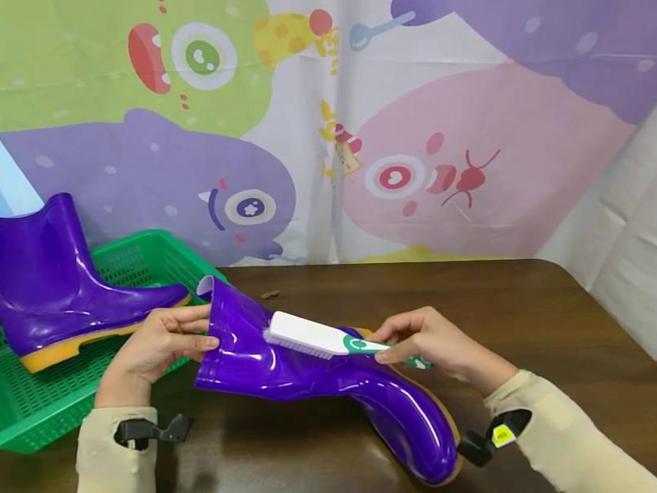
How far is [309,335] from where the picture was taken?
1.449 ft

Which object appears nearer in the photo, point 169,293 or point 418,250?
point 169,293

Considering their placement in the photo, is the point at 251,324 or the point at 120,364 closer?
the point at 120,364

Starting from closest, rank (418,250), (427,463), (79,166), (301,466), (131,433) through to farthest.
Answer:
(131,433) → (427,463) → (301,466) → (79,166) → (418,250)

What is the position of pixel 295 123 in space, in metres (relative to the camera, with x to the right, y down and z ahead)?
(-0.047, -0.191, 0.567)

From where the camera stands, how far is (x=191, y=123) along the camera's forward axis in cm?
52.8

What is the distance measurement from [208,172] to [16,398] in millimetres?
424

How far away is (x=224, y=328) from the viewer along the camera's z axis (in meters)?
0.435

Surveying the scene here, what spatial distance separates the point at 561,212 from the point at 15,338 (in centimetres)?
88.0

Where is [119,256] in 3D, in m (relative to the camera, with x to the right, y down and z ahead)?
(-0.343, 0.019, 0.637)

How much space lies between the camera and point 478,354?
0.421 meters

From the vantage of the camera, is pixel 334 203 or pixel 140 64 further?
pixel 334 203

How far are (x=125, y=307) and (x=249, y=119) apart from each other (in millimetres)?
342

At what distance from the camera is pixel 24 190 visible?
58.5 centimetres

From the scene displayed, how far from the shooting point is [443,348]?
422 millimetres

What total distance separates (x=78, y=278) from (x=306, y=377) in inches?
14.09

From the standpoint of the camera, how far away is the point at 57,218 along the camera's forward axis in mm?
587

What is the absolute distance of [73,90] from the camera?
48.9cm

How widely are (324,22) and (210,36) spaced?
13.1 centimetres

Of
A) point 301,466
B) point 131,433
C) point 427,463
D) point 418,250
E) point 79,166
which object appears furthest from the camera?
point 418,250

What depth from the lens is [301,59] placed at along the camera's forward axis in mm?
508

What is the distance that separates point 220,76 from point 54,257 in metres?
0.378

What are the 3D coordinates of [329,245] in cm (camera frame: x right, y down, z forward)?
(0.1, -0.3, 75.5)
